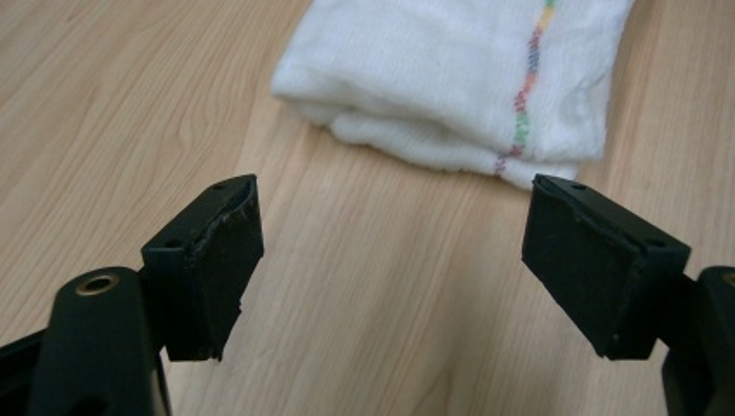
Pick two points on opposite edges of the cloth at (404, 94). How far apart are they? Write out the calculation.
Real span ~ 13.0 cm
Opposite edges: (274, 94), (609, 94)
Span in pixels = 609 - 274 = 335 px
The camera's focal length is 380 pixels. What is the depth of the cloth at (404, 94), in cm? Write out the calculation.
Distance = focal length * real span / span in pixels = 380 * 13.0 / 335 = 14.7 cm
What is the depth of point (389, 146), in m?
0.157
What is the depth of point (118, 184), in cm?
18.5
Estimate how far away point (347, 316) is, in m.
0.142
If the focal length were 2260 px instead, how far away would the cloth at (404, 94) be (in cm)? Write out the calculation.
Distance = focal length * real span / span in pixels = 2260 * 13.0 / 335 = 87.7 cm
